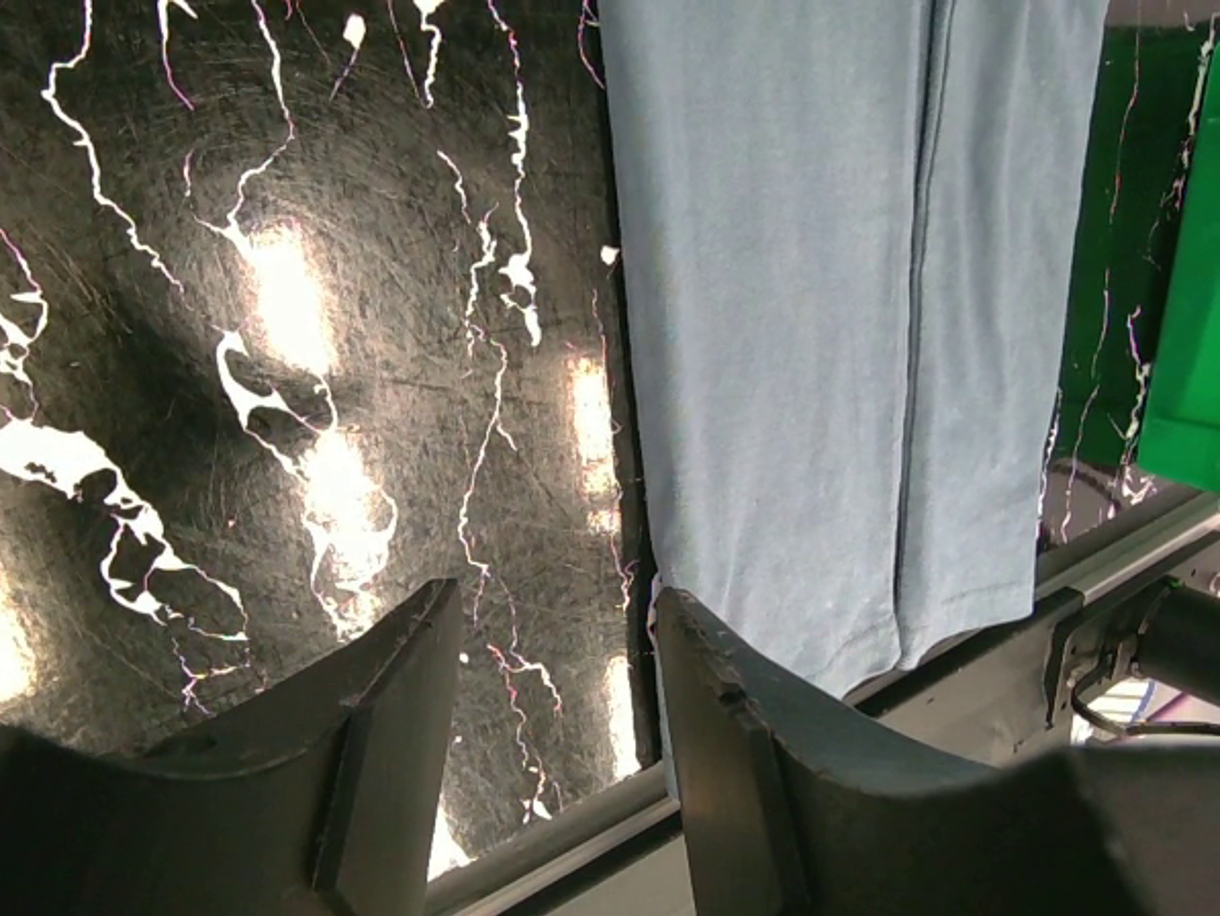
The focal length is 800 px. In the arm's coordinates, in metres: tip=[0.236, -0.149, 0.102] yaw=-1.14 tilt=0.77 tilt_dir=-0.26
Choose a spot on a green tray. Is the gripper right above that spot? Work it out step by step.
Green tray: at (1182, 428)
Where the gripper would land: (389, 482)
Error right in the image ≈ 0.430 m
Error up in the image ≈ -0.022 m, after correcting for the viewing angle (in raw pixels, the point is above the landing spot)
Image right, in the arm's axes = (cos(yaw), sin(yaw)) = (cos(-1.14), sin(-1.14)) = (0.418, -0.909)
Image up, in the arm's axes = (-sin(yaw), cos(yaw)) = (0.909, 0.418)
Move = error right × image right + error up × image up = 0.430 × (0.418, -0.909) + (-0.022) × (0.909, 0.418) = (0.160, -0.400) m
Target = tip + move = (0.236, -0.149) + (0.160, -0.400) = (0.396, -0.549) m
Distance to move = √(0.160² + (-0.400)²) = 0.431 m
Lined up (within 0.02 m)? 0.431 ≥ 0.02, so no
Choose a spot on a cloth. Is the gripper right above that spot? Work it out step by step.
Cloth: at (849, 172)
Where the gripper would land: (389, 482)
Error right in the image ≈ 0.163 m
Error up in the image ≈ 0.091 m
Image right, in the arm's axes = (cos(yaw), sin(yaw)) = (cos(-1.14), sin(-1.14)) = (0.418, -0.909)
Image up, in the arm's axes = (-sin(yaw), cos(yaw)) = (0.909, 0.418)
Move = error right × image right + error up × image up = 0.163 × (0.418, -0.909) + 0.091 × (0.909, 0.418) = (0.151, -0.110) m
Target = tip + move = (0.236, -0.149) + (0.151, -0.110) = (0.387, -0.259) m
Distance to move = √(0.151² + (-0.110)²) = 0.187 m
Lined up (within 0.02 m)? 0.187 ≥ 0.02, so no
